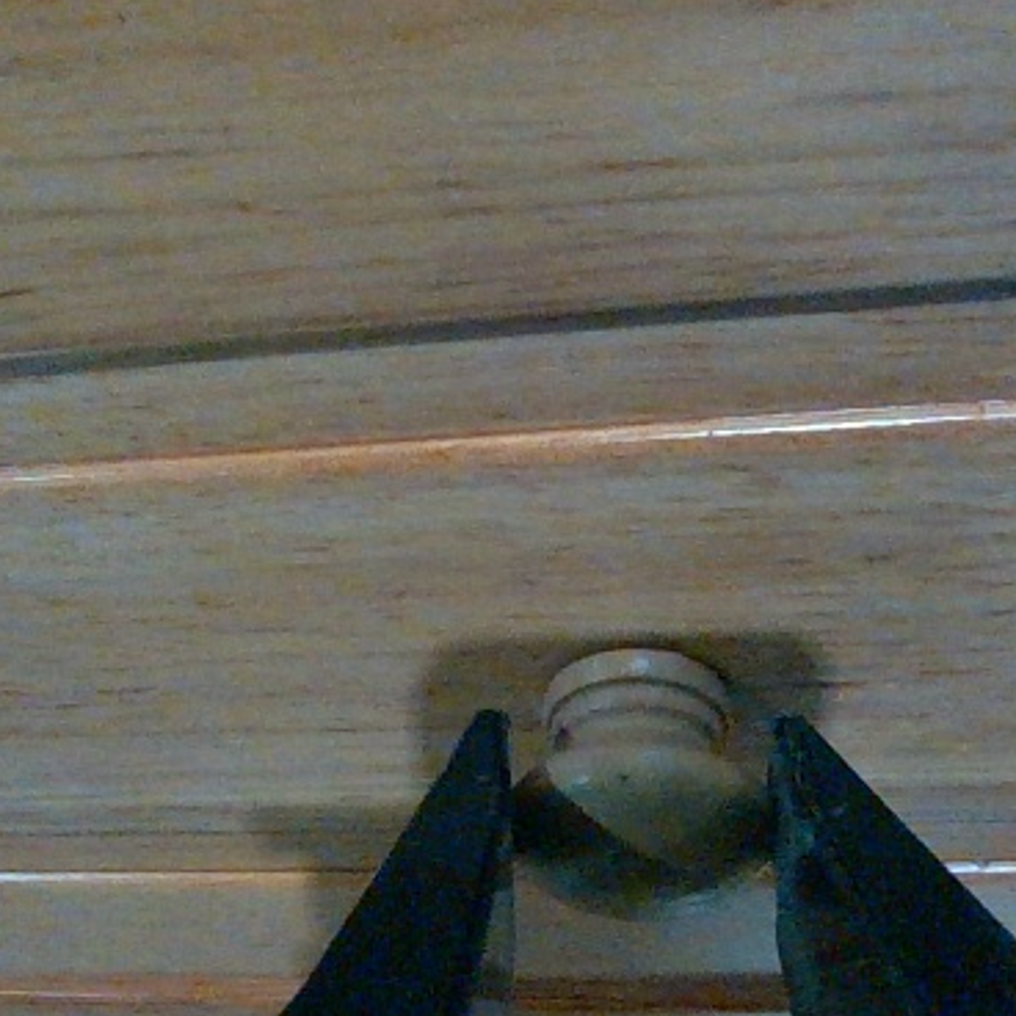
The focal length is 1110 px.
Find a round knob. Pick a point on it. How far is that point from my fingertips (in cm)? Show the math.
Where the fingertips would meet: at (633, 755), depth ≈ 10.2 cm
Round knob: at (639, 818), depth ≈ 9.4 cm
Forward = object depth - fingertip depth = 9.4 - 10.2 = -0.8 cm
Right of the fingertips ≈ 0.0 cm
Down from the fingertips ≈ 0.4 cm
Distance = sqrt(forward^2 + right^2 + down^2) = sqrt((-0.8)^2 + 0.0^2 + 0.4^2) = 0.9 cm
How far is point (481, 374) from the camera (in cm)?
8.3
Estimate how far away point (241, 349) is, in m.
0.082
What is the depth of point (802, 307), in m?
0.077
